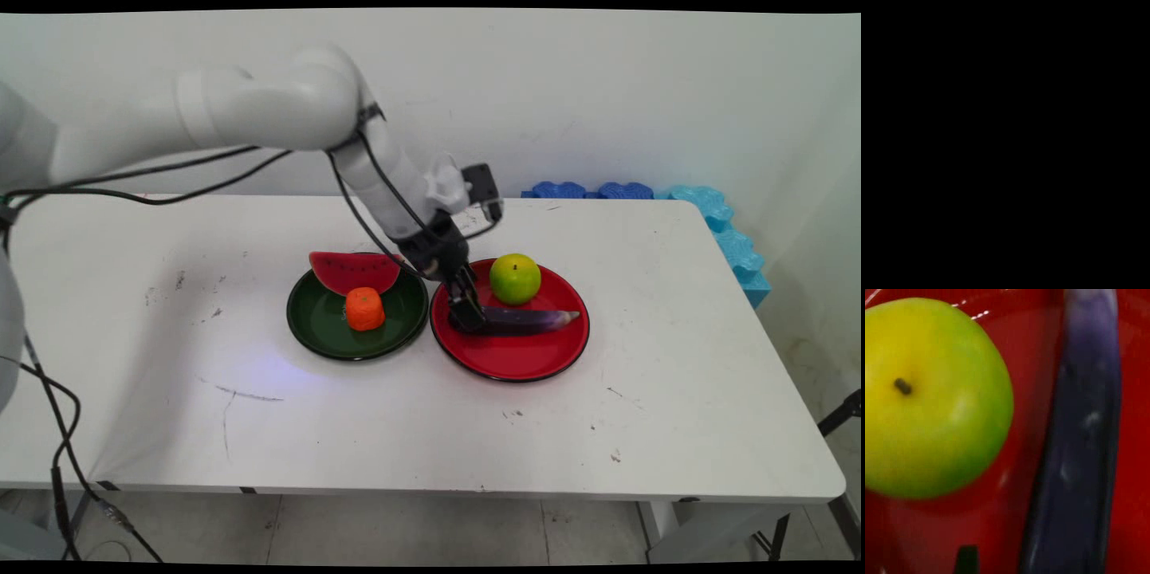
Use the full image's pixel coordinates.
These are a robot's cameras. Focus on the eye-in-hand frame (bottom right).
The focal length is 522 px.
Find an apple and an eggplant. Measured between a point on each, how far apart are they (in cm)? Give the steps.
Apple: at (912, 396), depth: about 19.6 cm
Eggplant: at (1073, 505), depth: about 19.8 cm
Gap across the image: about 7.3 cm
Depth gap = 19.8 - 19.6 = 0.2 cm
Total distance = sqrt(gap across the image^2 + depth gap^2) = sqrt(7.3^2 + 0.2^2) = 7.3 cm
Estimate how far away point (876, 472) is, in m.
0.205
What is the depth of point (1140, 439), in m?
0.241
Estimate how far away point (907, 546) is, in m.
0.234
